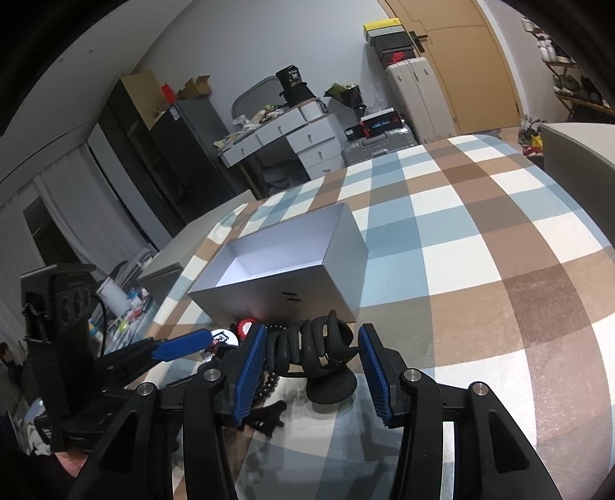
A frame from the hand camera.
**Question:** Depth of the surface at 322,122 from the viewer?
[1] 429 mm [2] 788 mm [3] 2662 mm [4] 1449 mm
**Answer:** [4]

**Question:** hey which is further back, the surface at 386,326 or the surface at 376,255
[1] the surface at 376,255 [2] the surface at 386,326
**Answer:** [1]

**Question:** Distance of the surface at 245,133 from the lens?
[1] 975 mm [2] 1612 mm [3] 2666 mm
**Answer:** [2]

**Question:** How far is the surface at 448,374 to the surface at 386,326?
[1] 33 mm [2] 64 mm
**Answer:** [2]

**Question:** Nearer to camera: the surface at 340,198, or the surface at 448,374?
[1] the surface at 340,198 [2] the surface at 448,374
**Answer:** [2]

